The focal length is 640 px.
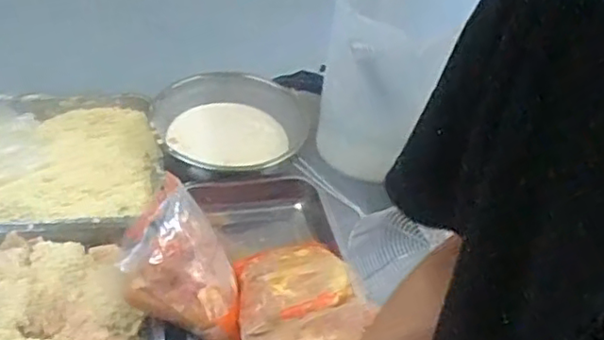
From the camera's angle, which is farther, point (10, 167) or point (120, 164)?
point (120, 164)

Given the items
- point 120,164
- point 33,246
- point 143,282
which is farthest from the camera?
point 120,164

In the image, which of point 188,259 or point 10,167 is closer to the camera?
point 188,259

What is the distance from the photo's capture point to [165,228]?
0.691 meters

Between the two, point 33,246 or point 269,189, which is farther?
point 269,189

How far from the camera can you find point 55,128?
92.7cm

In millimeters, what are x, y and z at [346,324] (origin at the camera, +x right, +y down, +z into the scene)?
(46, 162, 674)

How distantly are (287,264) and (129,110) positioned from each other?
400 millimetres

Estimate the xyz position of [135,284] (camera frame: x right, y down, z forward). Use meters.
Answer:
(-0.177, 0.122, 0.661)

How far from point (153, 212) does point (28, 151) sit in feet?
0.920

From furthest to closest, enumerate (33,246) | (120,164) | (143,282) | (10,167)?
(120,164) > (10,167) > (33,246) > (143,282)

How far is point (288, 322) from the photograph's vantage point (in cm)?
66.1

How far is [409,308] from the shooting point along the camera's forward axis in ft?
1.547

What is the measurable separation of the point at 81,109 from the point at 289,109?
32.7 centimetres

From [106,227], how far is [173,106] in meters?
0.254

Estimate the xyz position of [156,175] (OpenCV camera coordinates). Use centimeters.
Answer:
(-20.2, 0.7, 86.4)

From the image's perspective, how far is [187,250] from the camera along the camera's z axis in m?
0.688

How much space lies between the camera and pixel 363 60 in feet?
2.842

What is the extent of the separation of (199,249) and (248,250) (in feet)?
0.556

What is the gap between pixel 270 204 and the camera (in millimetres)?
888

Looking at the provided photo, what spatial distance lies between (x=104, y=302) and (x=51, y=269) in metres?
0.083

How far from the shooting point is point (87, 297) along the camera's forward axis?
2.299 feet

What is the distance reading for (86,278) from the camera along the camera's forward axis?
0.719m
